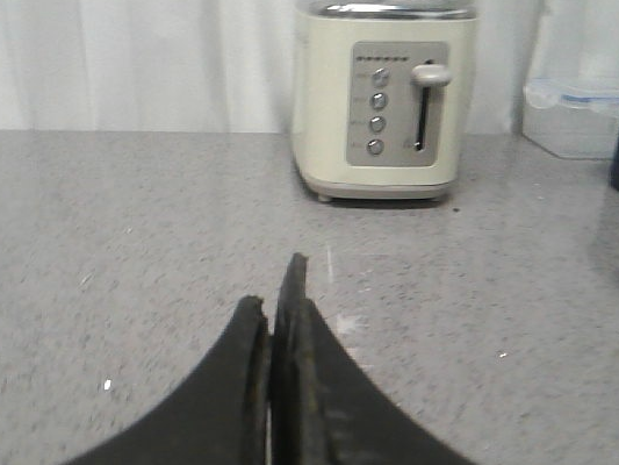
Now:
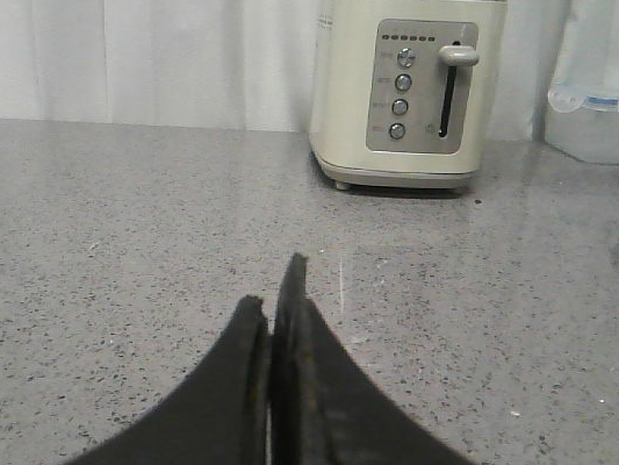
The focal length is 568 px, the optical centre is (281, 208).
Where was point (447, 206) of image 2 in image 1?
[426, 216]
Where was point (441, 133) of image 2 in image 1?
[418, 147]
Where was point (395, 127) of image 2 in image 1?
[373, 143]
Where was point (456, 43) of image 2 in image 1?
[429, 62]
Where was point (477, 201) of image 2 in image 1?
[455, 210]
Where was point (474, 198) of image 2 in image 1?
[452, 206]
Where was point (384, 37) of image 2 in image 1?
[359, 59]
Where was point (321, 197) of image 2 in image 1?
[304, 210]
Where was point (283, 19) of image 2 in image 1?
[262, 22]
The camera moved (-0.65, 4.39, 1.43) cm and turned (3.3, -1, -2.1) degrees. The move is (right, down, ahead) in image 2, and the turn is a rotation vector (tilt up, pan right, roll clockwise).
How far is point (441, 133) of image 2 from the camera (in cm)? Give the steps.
Match in image 1: (418, 147)
Lens distortion: small
Corrected for the turn = (418, 147) rotated by (-3.3, 1, 2.1) degrees = (429, 185)
Parallax in y = 185 - 133 = 52 px
Pixels from centre = 185 - 208 = -23 px
Depth = (focal length · move down - pixels from centre · move ahead) / parallax = (568 · 4.39 - (-23) · 1.43) / 52 = (2493.52 - (-32.89)) / 52 = 2526.41 / 52 = 48.6 cm
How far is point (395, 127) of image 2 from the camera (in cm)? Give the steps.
Match in image 1: (373, 143)
Lens distortion: small
Corrected for the turn = (373, 143) rotated by (-3.3, 1, 2.1) degrees = (384, 179)
Parallax in y = 179 - 127 = 52 px
Pixels from centre = 179 - 208 = -29 px
Depth = (focal length · move down - pixels from centre · move ahead) / parallax = (568 · 4.39 - (-29) · 1.43) / 52 = (2493.52 - (-41.47)) / 52 = 2534.99 / 52 = 48.7 cm
